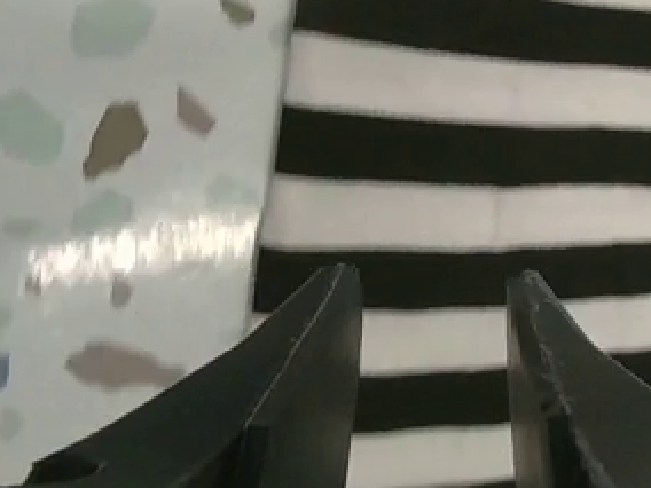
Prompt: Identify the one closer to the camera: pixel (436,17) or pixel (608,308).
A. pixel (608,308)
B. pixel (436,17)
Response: B

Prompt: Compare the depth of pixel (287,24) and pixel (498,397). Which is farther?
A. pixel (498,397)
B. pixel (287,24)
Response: A

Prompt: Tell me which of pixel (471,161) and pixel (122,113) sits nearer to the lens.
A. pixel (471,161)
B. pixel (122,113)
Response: B

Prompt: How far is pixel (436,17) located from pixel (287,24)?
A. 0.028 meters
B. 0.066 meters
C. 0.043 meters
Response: C

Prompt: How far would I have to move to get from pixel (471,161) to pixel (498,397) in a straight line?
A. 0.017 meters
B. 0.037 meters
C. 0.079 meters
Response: C

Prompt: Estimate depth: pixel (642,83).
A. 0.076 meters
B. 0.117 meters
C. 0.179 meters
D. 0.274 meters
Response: D

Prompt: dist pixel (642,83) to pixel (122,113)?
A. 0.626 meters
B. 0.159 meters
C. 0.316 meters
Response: B

